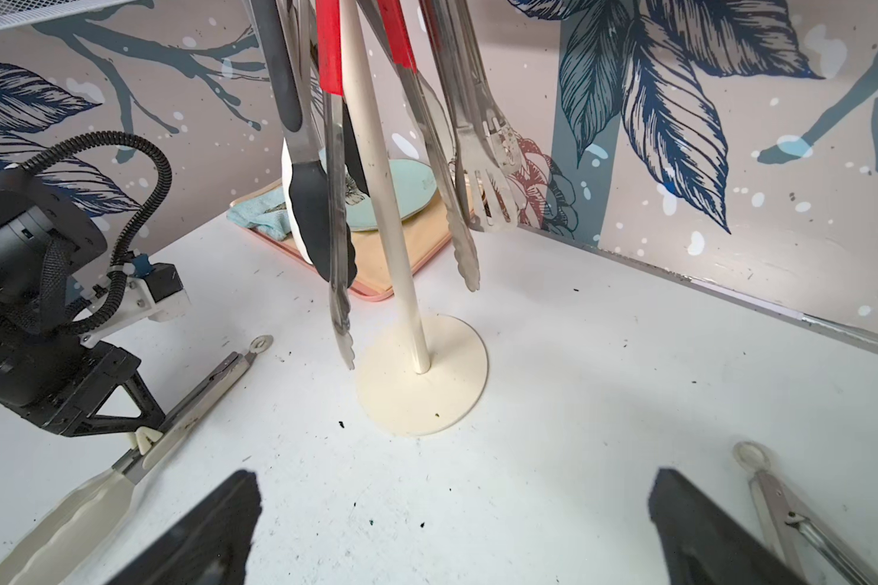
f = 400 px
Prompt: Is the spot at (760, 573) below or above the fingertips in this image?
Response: The spot at (760, 573) appears below the fingertips in the image.

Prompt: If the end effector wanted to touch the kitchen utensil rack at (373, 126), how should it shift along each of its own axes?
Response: Move the gripper 5.4 cm left, 4.5 cm up and 21.3 cm forward.

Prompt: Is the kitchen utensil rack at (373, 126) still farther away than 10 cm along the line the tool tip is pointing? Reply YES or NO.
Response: YES.

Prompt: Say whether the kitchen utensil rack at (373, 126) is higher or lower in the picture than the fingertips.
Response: The kitchen utensil rack at (373, 126) is higher in the picture.

